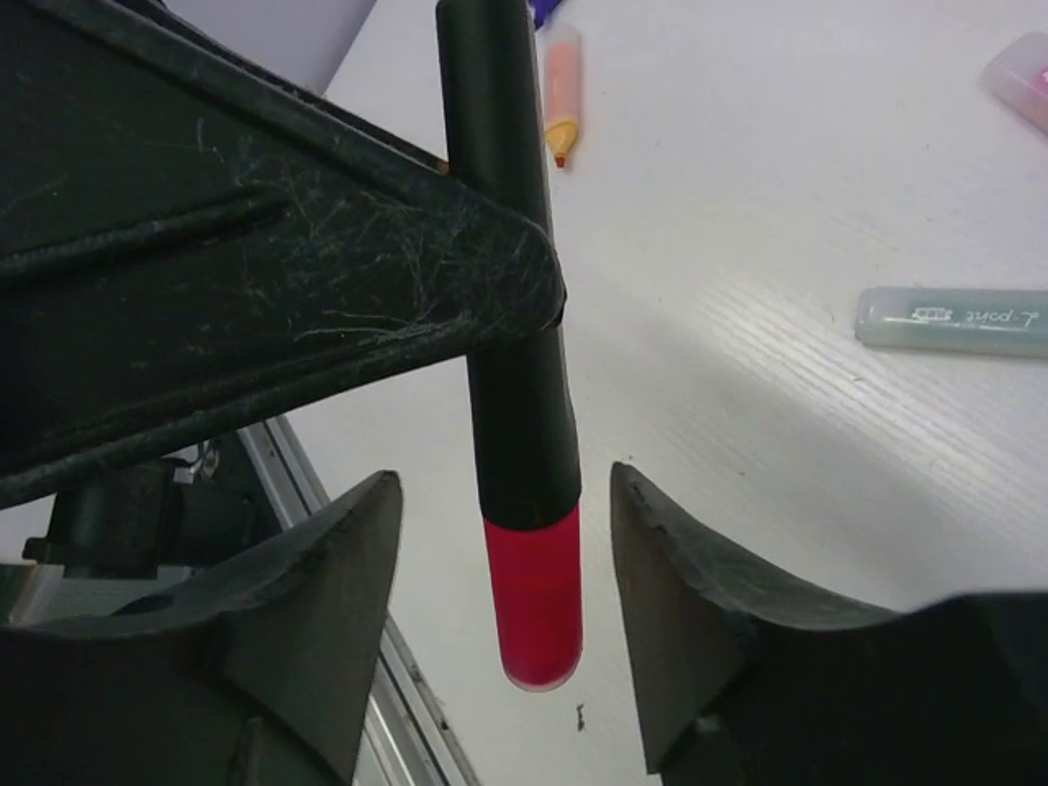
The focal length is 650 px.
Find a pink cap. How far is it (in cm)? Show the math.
Position in the image: (536, 573)
Edges: (494, 607), (580, 596)
Size in the image = √((580 - 494)² + (607 - 596)²) = 87 px
Physical size ≈ 1.4 cm
Depth = focal length · physical size / size in the image = 650 · 1.4 / 87 = 10.5 cm
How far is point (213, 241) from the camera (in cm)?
7.8
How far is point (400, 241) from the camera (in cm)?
8.0
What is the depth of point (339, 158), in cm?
7.6
